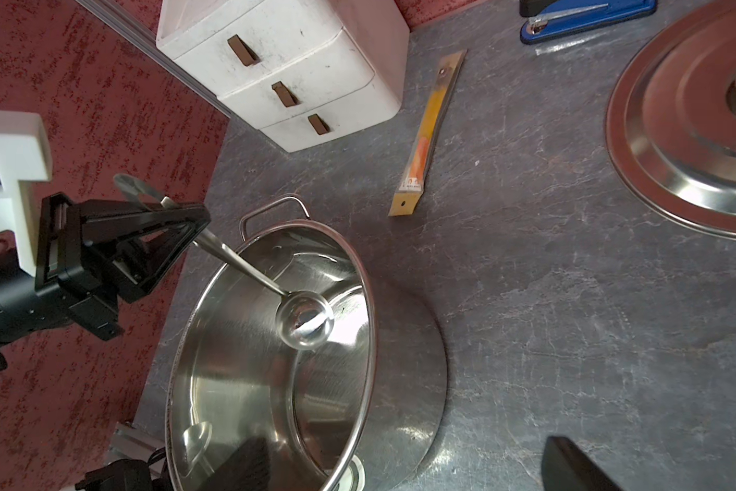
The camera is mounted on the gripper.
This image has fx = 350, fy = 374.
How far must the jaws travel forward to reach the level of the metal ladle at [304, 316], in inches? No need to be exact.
The metal ladle at [304, 316]: 13 inches.

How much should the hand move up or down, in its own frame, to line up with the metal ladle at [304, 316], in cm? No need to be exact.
You'd move 19 centimeters down.

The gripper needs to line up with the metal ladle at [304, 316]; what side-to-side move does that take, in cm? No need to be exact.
Something like 14 centimeters to the left.

